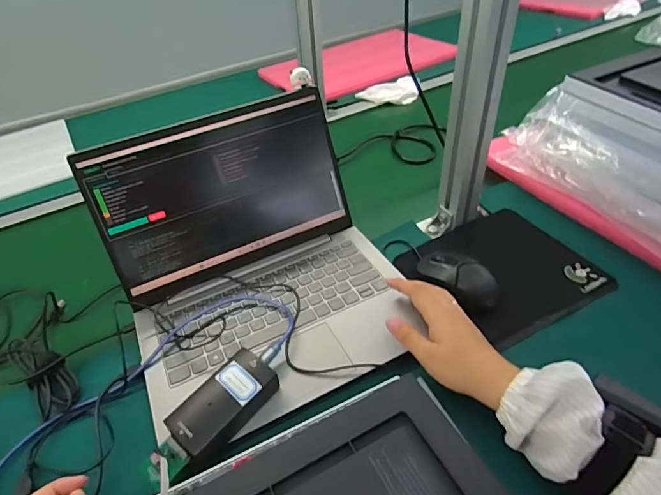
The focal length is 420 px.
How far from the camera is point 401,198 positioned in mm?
863

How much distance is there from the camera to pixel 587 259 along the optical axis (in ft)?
1.901

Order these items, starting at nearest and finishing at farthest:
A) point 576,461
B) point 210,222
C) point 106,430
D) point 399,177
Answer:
point 576,461
point 106,430
point 210,222
point 399,177

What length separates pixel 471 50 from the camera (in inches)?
18.53

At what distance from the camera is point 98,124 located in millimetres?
1074

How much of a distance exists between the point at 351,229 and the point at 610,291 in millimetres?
333

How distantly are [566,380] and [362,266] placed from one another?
27.1 cm

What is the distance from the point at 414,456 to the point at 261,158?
38.8cm

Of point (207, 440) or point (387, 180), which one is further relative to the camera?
point (387, 180)

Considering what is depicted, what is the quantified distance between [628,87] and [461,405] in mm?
520

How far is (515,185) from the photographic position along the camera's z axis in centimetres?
69.7

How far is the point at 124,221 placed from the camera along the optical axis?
505 mm

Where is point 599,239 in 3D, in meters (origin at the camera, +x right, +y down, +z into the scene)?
(0.367, -0.012, 0.604)

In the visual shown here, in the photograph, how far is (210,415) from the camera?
394 mm

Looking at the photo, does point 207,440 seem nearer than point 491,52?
Yes

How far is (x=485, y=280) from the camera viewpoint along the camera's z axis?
0.531m

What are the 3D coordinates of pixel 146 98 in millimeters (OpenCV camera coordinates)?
(-536, -434, 1183)

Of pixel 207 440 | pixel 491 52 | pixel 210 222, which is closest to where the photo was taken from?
pixel 207 440

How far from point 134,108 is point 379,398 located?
1.083 m

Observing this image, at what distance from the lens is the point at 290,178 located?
58.9cm

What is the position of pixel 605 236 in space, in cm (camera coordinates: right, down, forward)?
(37.5, -1.6, 60.5)

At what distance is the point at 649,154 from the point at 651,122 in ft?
0.156

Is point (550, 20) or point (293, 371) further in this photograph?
point (550, 20)
